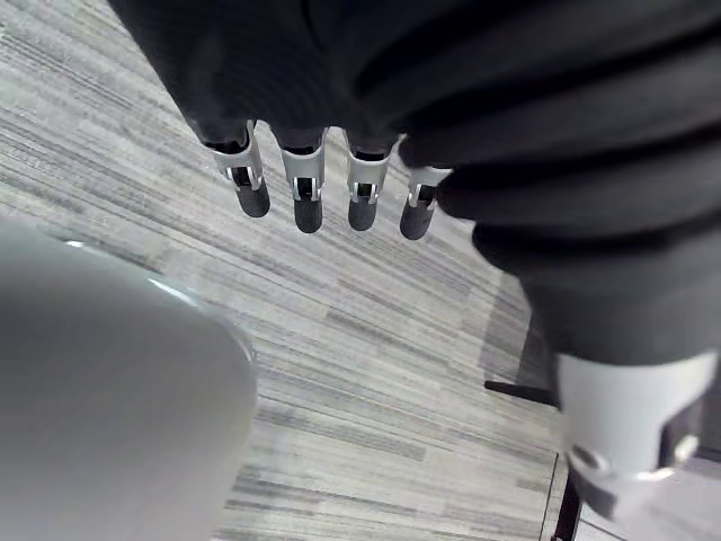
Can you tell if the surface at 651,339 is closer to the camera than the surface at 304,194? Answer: Yes
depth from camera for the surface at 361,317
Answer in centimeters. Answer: About 71.4 centimetres
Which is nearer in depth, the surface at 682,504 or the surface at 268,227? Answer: The surface at 268,227
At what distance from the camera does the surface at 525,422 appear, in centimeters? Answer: About 90.4 centimetres
